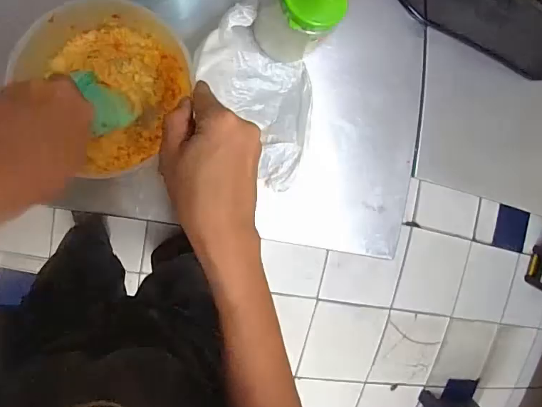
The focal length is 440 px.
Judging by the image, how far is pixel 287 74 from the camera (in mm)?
497

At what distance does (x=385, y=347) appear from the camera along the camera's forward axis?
147.0cm

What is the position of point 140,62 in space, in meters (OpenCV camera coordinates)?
(-0.137, -0.160, 0.459)

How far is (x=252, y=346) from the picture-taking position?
0.331 metres

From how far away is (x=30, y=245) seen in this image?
46.31 inches

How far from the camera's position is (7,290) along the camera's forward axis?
1213 mm

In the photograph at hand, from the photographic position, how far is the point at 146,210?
0.493 m

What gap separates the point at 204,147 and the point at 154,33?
7.02 inches

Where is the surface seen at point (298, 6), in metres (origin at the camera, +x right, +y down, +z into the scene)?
(0.033, -0.164, 0.348)

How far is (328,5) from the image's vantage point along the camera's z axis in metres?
0.351

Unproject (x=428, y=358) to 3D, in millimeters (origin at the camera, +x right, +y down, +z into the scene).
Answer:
(625, 536, 1503)

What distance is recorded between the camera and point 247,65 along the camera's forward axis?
48.2cm

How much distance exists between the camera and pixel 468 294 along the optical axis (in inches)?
58.96
